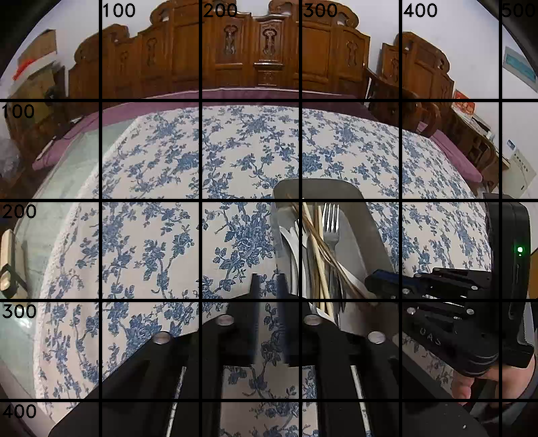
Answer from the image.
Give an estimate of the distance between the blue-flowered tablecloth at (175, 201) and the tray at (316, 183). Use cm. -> 21.3 cm
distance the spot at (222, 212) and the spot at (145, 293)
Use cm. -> 15.5 cm
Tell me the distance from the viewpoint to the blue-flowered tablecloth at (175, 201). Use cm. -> 29.8 cm
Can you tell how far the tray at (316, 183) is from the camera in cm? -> 27.4 cm
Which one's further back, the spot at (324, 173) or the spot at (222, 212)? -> the spot at (324, 173)
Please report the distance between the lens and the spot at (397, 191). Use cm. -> 35.4 cm
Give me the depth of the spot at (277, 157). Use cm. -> 37.7 cm
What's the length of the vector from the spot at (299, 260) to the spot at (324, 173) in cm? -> 20.5 cm
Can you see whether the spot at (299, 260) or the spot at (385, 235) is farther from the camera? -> the spot at (385, 235)
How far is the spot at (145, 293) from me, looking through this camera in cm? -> 21.3 cm
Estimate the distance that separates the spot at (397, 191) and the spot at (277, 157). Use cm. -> 25.0 cm
